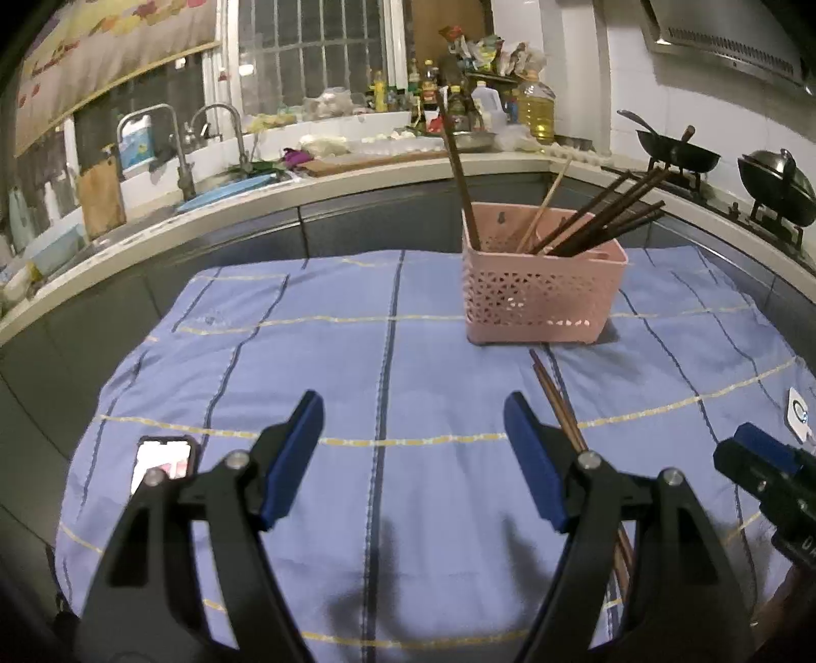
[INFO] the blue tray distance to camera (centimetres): 66.7
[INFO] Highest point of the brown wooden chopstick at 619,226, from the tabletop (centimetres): 16.8
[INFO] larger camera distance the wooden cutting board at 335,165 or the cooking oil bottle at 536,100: cooking oil bottle
